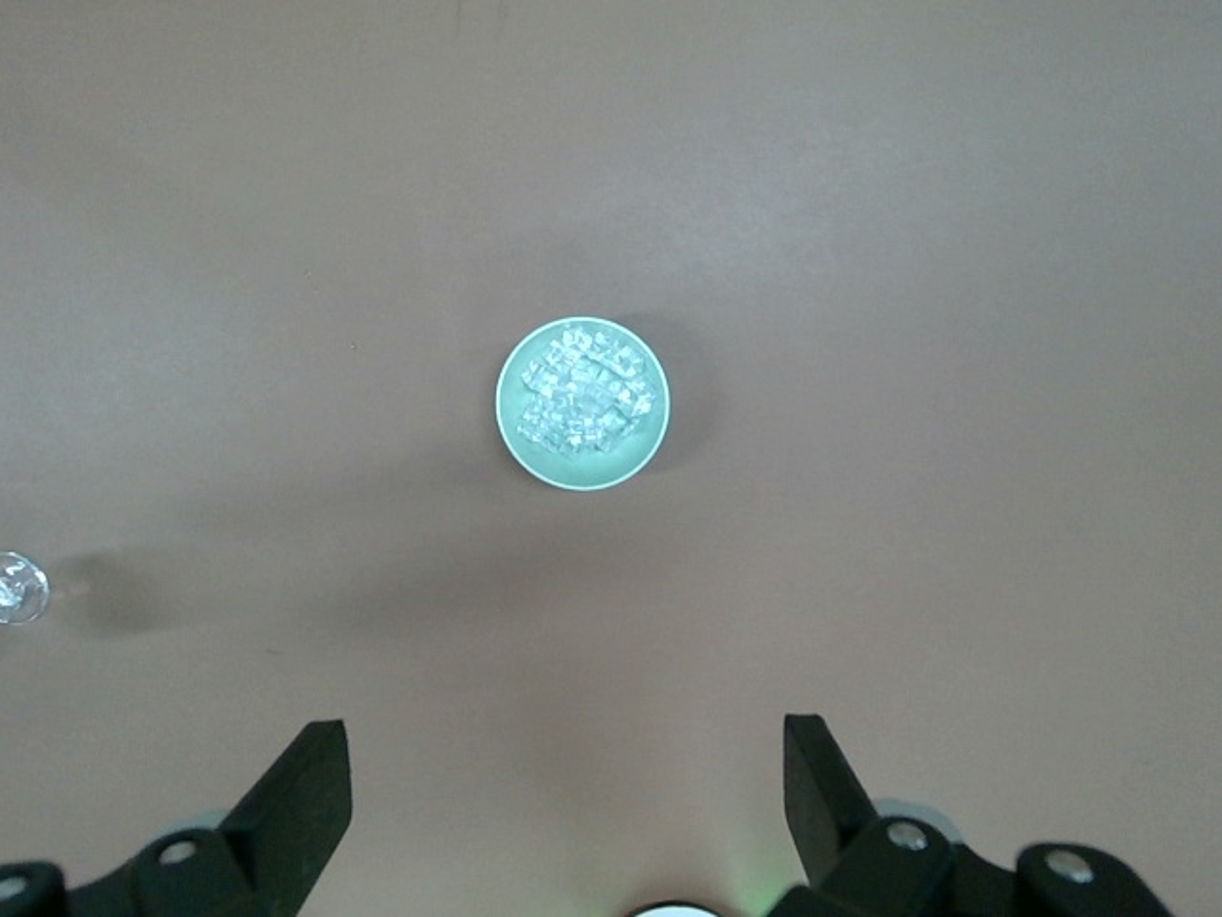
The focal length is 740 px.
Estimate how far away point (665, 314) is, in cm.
60.3
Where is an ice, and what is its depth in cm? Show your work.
Location: (587, 396)
Edge pixels: (535, 442), (631, 346)
Span in pixels = √((631 − 535)² + (442 − 346)²) = 136 px
Actual span ≈ 10.9 cm
Distance from the camera = focal length × actual span ÷ span in pixels = 740 × 10.9 ÷ 136 = 59.3 cm
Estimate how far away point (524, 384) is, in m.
0.586
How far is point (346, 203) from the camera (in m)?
0.596
